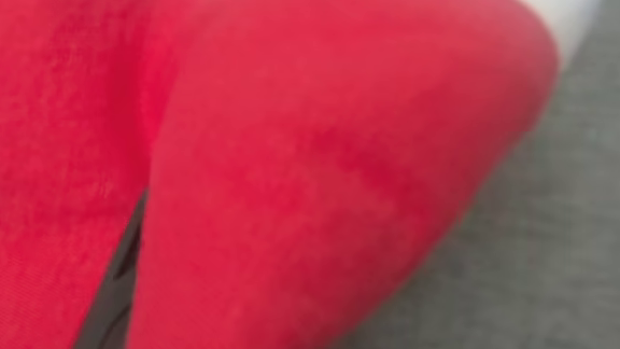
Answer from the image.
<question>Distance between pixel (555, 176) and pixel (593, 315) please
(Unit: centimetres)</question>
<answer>2.1 centimetres.</answer>
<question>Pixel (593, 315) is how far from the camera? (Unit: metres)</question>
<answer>0.084 metres.</answer>
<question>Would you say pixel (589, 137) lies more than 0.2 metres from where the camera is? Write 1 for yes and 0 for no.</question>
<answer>0</answer>
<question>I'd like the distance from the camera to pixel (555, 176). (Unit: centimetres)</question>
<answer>9.1 centimetres.</answer>
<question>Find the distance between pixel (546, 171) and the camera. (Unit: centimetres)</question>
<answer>9.2 centimetres.</answer>
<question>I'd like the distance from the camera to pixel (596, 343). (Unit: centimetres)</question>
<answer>8.3 centimetres.</answer>
